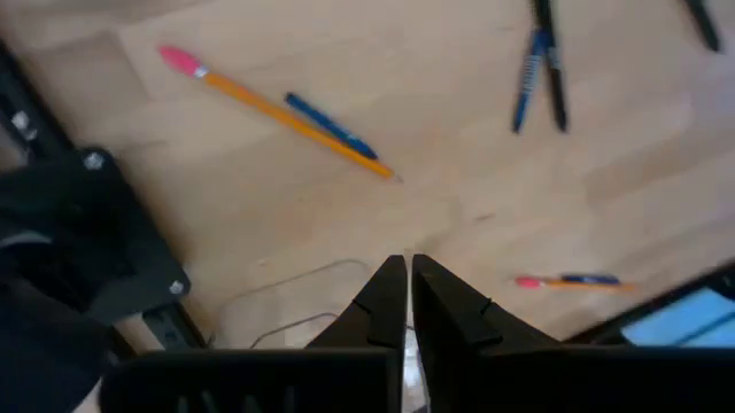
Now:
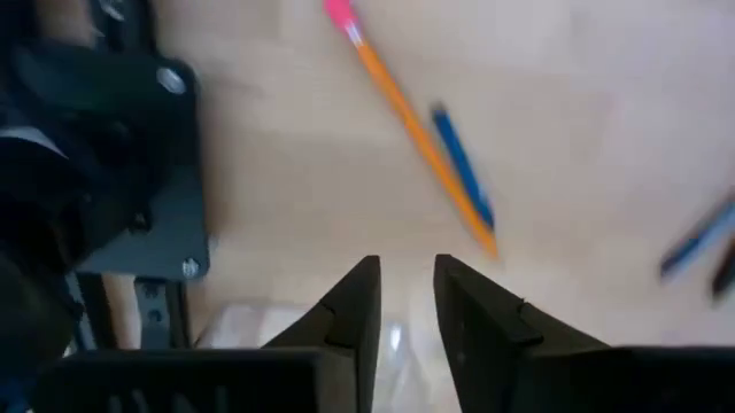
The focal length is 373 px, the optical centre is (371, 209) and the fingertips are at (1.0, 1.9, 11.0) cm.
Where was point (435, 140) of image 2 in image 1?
[301, 117]
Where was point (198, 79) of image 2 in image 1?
[114, 153]
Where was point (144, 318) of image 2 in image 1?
[163, 342]
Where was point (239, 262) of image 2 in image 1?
[214, 271]
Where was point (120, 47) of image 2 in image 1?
[48, 156]
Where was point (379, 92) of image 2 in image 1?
[243, 103]
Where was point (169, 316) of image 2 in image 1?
[179, 330]
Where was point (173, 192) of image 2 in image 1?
[139, 241]
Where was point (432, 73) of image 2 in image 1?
[273, 74]
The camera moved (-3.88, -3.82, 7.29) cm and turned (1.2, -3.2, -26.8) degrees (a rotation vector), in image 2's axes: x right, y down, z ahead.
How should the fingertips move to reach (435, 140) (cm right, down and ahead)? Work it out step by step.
In image 1: (301, 117)
Lens distortion: small
Without the rotation = (301, 117) rotated by (-1.2, 3.2, 26.8) degrees = (368, 109)
Disparity in x = 368 - 435 = -67 px
Pixels from centre = 368 - 371 = -3 px
Depth = (focal length * move right - pixels from centre * move ahead) / disparity = (373 * (-3.88) - (-3) * 7.29) / (-67) = (-1447.24 - (-21.87)) / (-67) = -1425.37 / (-67) = 21.3 cm
Right of the camera = (x - centre x) * depth / focal length = (435 - 371) * 21.3 / 373 = 3.7 cm
Down from the camera = (y - centre y) * depth / focal length = (140 - 209) * 21.3 / 373 = -3.9 cm
From the fingertips = (right, down, depth) - fingertips = (3.7, -3.9, 21.3) - (1.0, 1.9, 11.0) = (2.7, -5.8, 10.3) cm
Between the fingers? no
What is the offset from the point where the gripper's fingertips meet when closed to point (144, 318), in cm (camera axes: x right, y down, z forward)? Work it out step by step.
In image 1: (163, 342)
Lens distortion: small
Without the rotation = (163, 342) rotated by (-1.2, 3.2, 26.8) degrees = (150, 245)
Disparity in y = 245 - 318 = -73 px
Pixels from centre = 245 - 209 = 36 px
Depth = (focal length * move down - pixels from centre * move ahead) / disparity = (373 * (-3.82) - 36 * 7.29) / (-73) = (-1424.86 - 262.44) / (-73) = -1687.3 / (-73) = 23.1 cm
Right of the camera ~ -14.3 cm
Down from the camera ~ 6.8 cm
From the fingertips = (right, down, depth) - fingertips = (-14.3, 6.8, 23.1) - (1.0, 1.9, 11.0) = (-15.3, 4.9, 12.1) cm
Between the fingers? no
